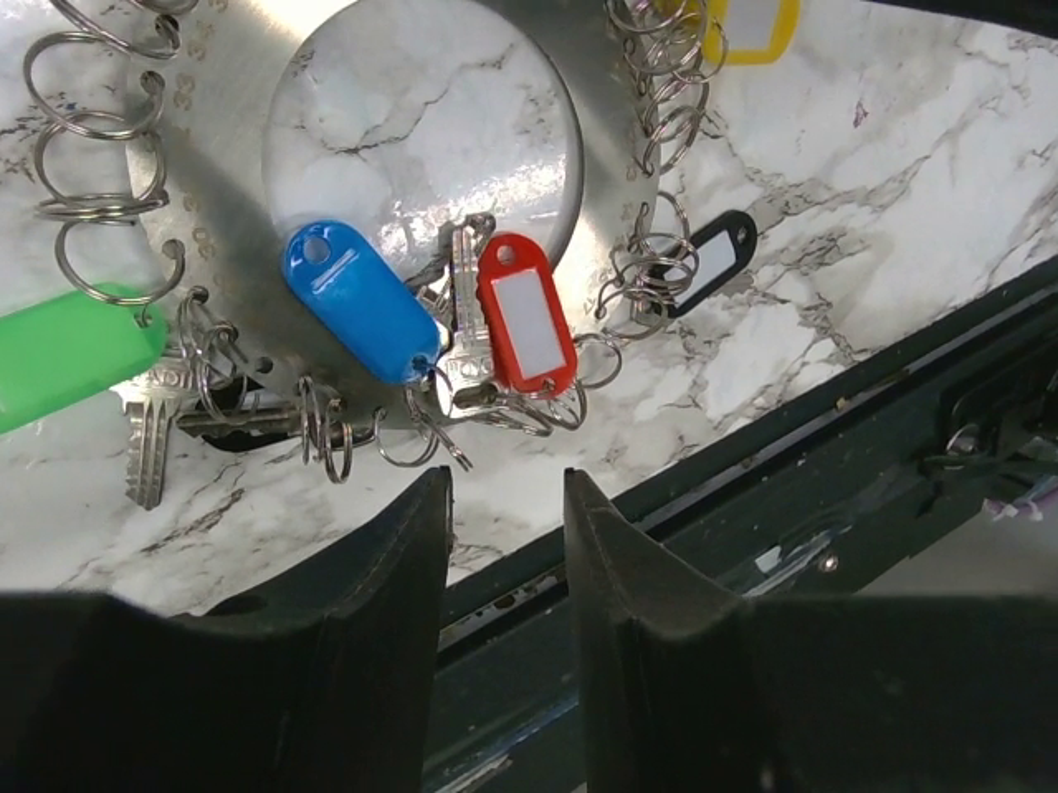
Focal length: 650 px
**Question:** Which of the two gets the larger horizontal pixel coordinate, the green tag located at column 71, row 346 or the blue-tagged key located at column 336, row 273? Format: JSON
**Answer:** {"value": "the blue-tagged key"}

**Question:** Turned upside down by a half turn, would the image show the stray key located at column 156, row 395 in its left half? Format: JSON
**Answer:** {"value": "no"}

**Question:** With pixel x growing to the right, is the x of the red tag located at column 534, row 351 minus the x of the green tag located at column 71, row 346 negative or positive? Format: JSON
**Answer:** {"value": "positive"}

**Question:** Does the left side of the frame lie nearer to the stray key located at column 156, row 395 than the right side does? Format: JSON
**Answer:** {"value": "yes"}

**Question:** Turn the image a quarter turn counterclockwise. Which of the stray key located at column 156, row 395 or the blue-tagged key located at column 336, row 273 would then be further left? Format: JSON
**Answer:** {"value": "the blue-tagged key"}

